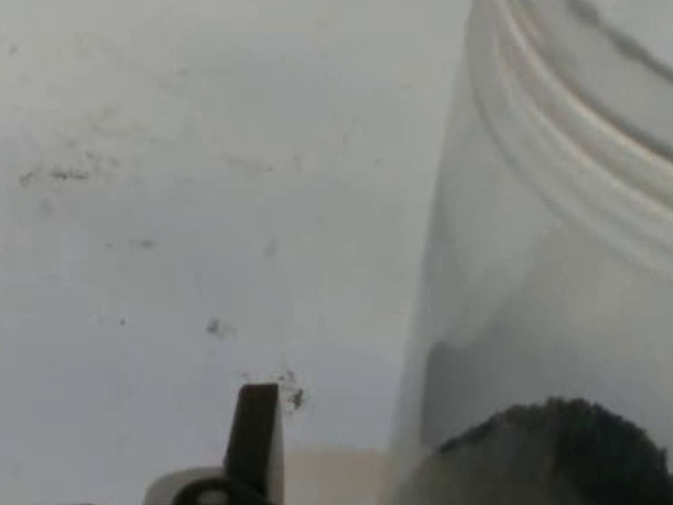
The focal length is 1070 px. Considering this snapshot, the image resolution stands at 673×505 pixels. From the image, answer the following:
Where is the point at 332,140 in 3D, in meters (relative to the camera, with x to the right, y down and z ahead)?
(-0.001, -0.033, 0.314)

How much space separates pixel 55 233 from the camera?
293 millimetres

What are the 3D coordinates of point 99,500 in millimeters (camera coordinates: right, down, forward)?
(-55, 58, 251)

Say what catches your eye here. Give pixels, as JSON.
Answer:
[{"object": "jar", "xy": [633, 248]}]

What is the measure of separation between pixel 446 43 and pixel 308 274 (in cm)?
9.7

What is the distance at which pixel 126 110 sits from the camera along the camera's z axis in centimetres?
31.8

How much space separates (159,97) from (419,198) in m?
0.085

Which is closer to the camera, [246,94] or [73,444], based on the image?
[73,444]

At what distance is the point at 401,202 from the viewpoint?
302mm

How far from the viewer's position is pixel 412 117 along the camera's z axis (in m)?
0.320

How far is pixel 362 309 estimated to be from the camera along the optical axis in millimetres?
282

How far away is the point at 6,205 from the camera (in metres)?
0.297

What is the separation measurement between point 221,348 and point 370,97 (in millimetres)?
96

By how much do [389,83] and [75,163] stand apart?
9.8cm

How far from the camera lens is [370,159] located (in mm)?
311

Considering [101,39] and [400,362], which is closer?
[400,362]

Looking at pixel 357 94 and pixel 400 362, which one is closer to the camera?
pixel 400 362

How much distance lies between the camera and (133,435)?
10.25 inches
